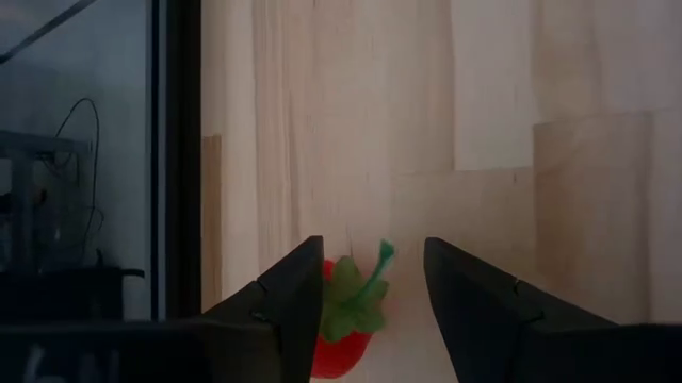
**How far back from the lens is the green leafy stem located at (348, 318), in millimetres?**
103

**Can you estimate how far point (481, 188) is from point (183, 251), in millimetres?**
148

**Is point (291, 52) more than 400mm from where the picture was taken? True or false?**
false

**Which of point (183, 251) or point (406, 252) is the shorter distance from the camera?**
point (406, 252)

**Give me the depth of point (535, 147). Report lengths in millimetres.**
100

**Distance between point (558, 262) and the green leafy stem located at (348, 318) please
Report lengths in millimetres.**
62

